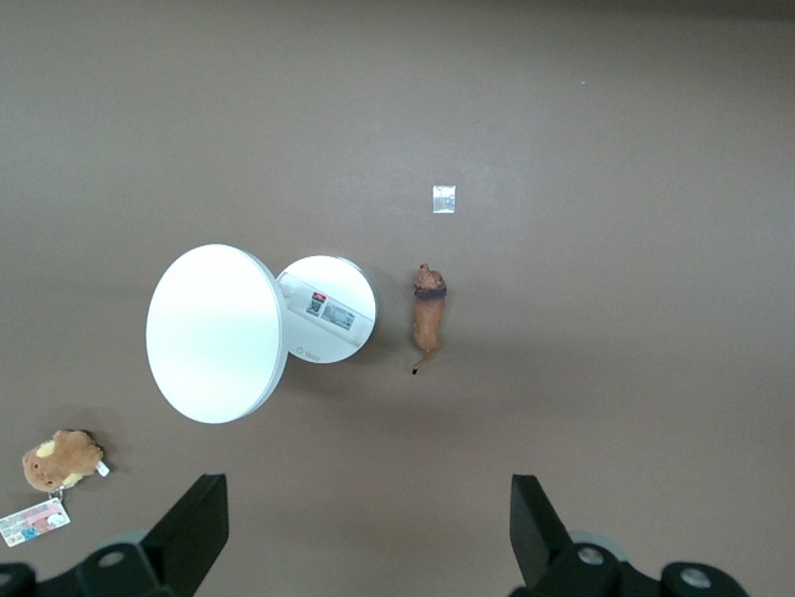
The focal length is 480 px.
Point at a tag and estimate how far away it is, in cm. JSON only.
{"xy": [45, 516], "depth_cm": 59.5}
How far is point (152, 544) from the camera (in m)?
0.114
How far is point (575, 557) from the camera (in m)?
0.104
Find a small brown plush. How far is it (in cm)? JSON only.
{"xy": [70, 457], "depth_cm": 55.9}
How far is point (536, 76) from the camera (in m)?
0.511
